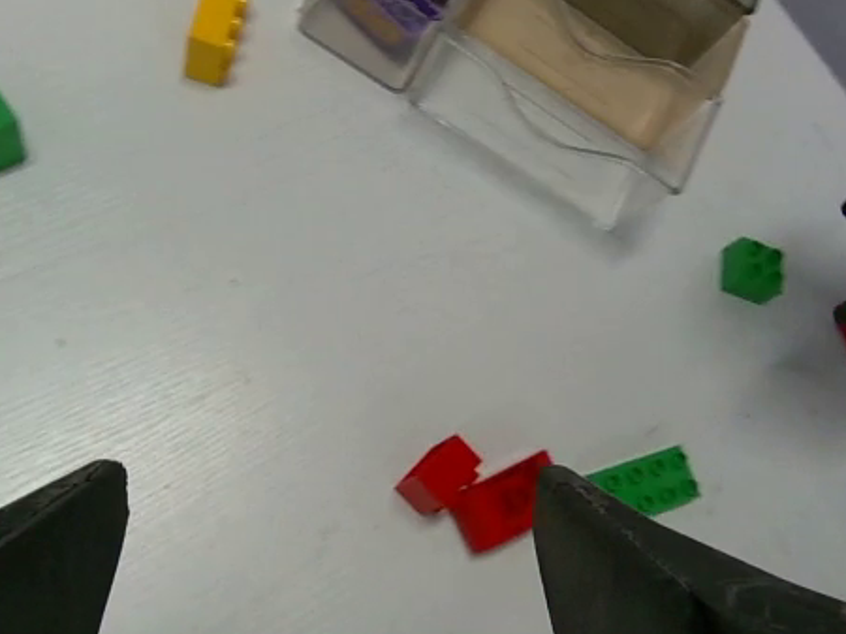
Sideways direction to move the gripper away from the red lego at (x=431, y=486)?
[A] left
[B] right

A

Horizontally in the frame, is the purple lego at (x=386, y=4) to the right or left of the hand?
[A] right
[B] left

A

Tell me whether the purple lego at (x=386, y=4) needs to go down or up in the image to reach the red lego at (x=431, y=486).
[A] up
[B] down

B

